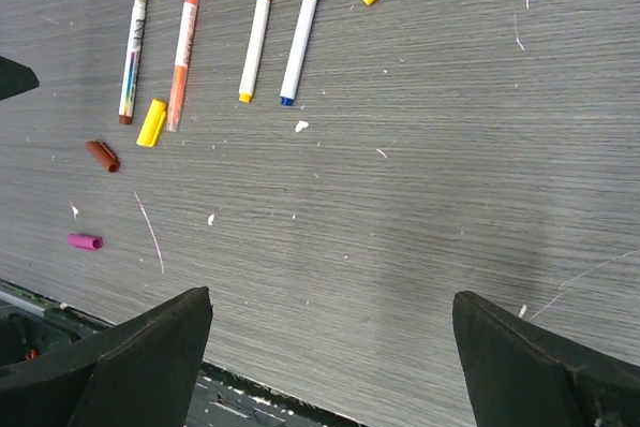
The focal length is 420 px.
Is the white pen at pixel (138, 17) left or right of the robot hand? left
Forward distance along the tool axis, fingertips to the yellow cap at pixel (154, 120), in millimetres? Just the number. 226
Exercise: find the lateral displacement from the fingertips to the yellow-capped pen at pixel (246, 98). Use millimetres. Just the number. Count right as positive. -64
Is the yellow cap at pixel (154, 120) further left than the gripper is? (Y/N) Y
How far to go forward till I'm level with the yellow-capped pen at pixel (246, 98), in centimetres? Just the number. 19.9
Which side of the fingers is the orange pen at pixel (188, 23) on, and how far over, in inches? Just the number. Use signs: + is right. -4.6
